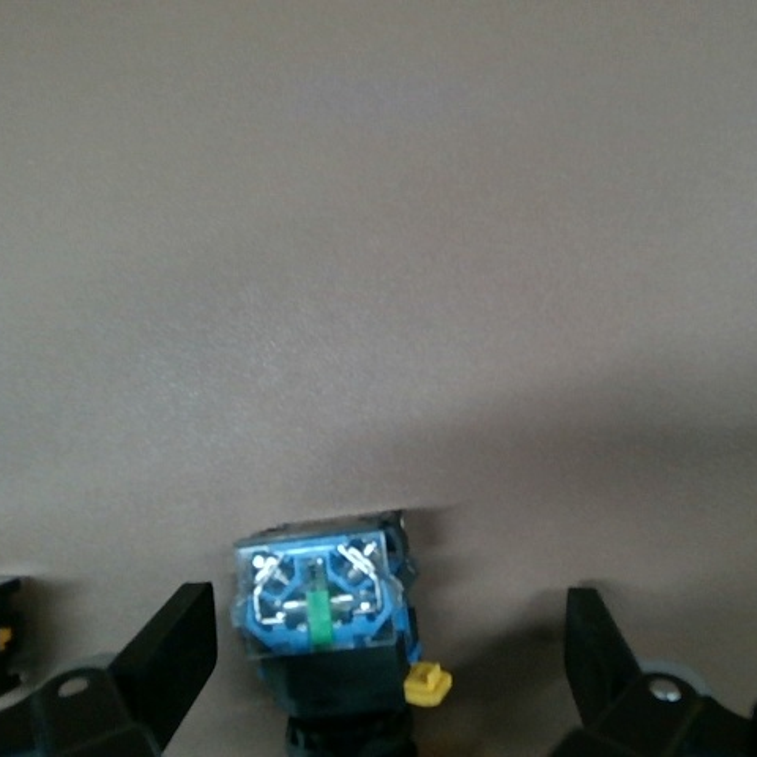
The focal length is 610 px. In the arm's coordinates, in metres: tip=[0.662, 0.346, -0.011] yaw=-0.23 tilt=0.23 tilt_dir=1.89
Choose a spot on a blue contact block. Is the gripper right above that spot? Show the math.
Blue contact block: at (317, 607)
Where the gripper would land: (397, 603)
Offset right in the picture ≈ -0.010 m
Offset up in the picture ≈ 0.010 m
Picture right, in the arm's axes = (cos(yaw), sin(yaw)) = (cos(-0.23), sin(-0.23)) = (0.974, -0.228)
Picture up, in the arm's axes = (-sin(yaw), cos(yaw)) = (0.228, 0.974)
Move = offset right × picture right + offset up × picture up = -0.010 × (0.974, -0.228) + 0.010 × (0.228, 0.974) = (-0.007, 0.012) m
New position = tip + move = (0.662, 0.346) + (-0.007, 0.012) = (0.655, 0.358) m
Distance to move = √((-0.007)² + 0.012²) = 0.014 m
Lined up (within 0.02 m)? 0.014 < 0.02, so yes
